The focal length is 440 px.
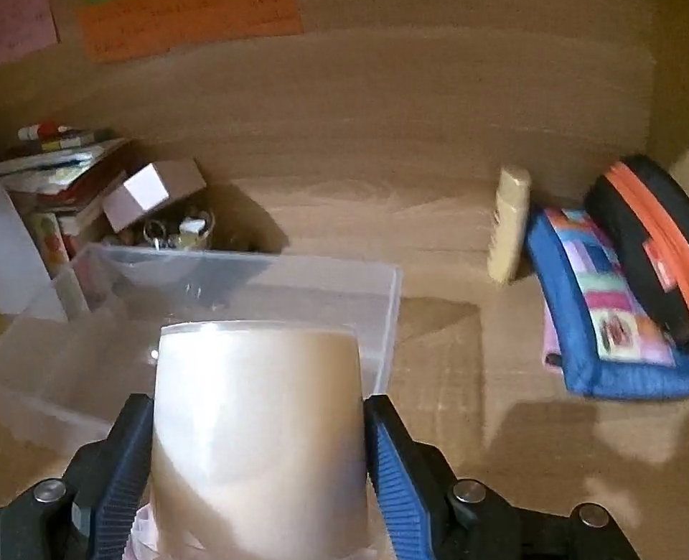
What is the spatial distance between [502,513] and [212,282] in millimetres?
288

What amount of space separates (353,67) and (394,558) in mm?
348

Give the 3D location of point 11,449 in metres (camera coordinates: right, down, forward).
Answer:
(-0.246, 0.130, 0.247)

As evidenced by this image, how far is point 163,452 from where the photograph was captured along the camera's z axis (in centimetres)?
8.5

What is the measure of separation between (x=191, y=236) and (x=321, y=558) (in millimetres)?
323

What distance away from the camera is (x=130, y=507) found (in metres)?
0.075

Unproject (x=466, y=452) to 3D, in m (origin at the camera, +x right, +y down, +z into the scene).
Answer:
(0.080, 0.106, 0.258)

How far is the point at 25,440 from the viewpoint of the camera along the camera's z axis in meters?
0.253

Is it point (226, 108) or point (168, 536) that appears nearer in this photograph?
point (168, 536)

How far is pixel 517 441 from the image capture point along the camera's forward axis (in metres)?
0.261

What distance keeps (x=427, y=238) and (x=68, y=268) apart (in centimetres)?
32.2

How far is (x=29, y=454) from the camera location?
0.245 m

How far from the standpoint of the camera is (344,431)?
0.093m

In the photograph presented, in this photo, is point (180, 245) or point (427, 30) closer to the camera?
point (427, 30)

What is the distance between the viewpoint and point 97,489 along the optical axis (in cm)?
6.5

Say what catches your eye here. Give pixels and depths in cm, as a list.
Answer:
- cream cylindrical tub (255,436): 8.1 cm

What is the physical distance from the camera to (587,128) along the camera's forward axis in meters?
0.337

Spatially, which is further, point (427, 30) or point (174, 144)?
point (174, 144)
